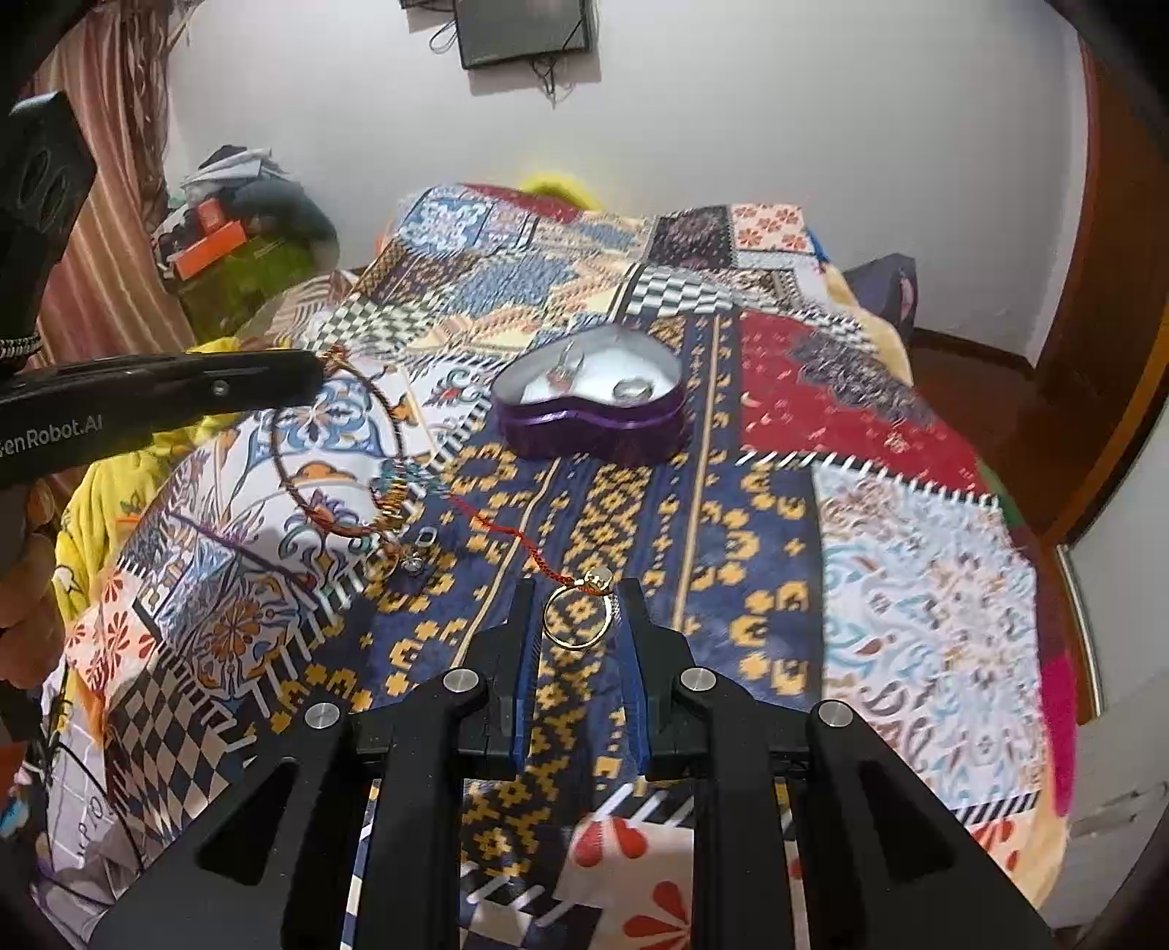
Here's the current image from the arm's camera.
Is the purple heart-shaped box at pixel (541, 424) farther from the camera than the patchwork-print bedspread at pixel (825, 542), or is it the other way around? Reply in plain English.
Of the purple heart-shaped box at pixel (541, 424) and the patchwork-print bedspread at pixel (825, 542), the one sitting further away is the purple heart-shaped box.
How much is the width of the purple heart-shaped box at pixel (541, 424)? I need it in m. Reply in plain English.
A gripper closing on the purple heart-shaped box at pixel (541, 424) needs an opening of about 0.090 m.
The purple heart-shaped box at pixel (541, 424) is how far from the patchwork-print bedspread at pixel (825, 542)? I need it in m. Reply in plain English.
The estimated distance from the purple heart-shaped box at pixel (541, 424) to the patchwork-print bedspread at pixel (825, 542) is 0.137 m.
